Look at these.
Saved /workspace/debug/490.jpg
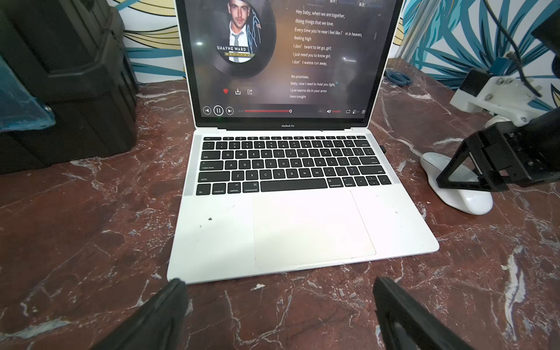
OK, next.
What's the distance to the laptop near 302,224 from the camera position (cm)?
23.8
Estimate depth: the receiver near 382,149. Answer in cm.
34.3
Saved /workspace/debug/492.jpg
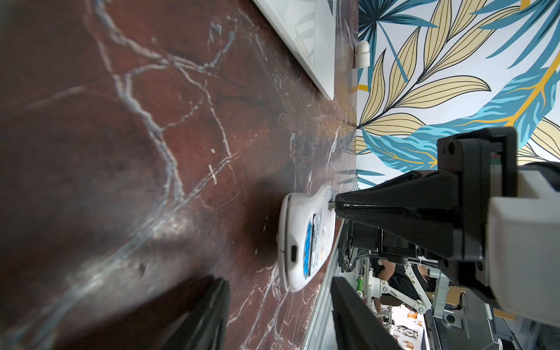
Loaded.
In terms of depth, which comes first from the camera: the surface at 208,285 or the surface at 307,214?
surface at 208,285
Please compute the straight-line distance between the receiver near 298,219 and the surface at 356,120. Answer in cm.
58.9
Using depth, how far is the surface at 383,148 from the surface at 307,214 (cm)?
67.8
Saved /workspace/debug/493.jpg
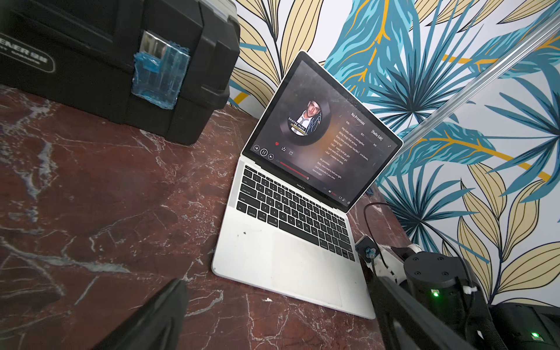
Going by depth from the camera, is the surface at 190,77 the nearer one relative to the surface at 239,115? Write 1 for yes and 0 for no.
1
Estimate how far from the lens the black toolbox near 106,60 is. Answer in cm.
21.0
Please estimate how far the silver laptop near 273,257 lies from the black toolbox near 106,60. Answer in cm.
30.3
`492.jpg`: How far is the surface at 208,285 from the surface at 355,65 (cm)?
58.4
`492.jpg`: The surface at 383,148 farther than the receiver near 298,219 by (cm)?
57.7
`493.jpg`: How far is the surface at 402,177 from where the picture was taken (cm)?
82.2
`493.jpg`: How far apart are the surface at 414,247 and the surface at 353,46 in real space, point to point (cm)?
57.1
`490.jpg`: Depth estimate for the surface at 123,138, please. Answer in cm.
26.6
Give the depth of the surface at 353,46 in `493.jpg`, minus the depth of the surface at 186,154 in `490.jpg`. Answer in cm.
21.4
